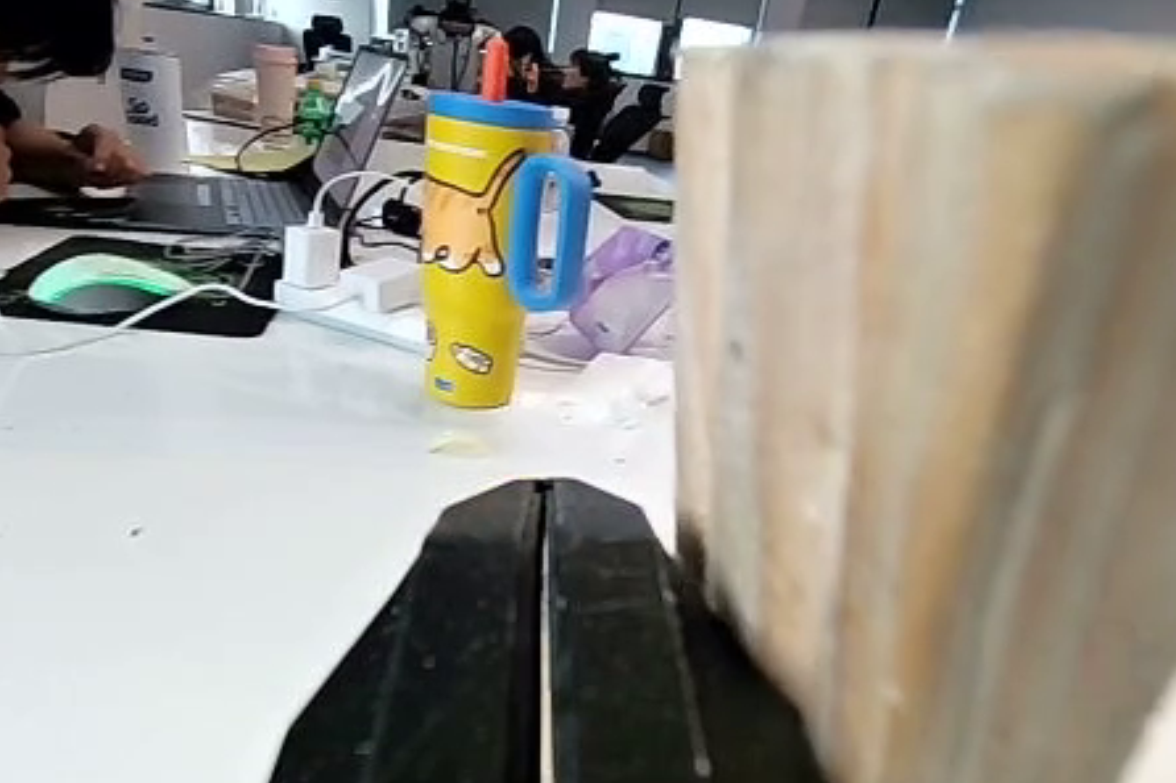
Question: Can u tell how long the yellow cup is
I need it in centimetres.
Answer: 20.6 cm

Question: Let me know the depth of the yellow cup. I need it in centimetres.
Answer: 50.6 cm

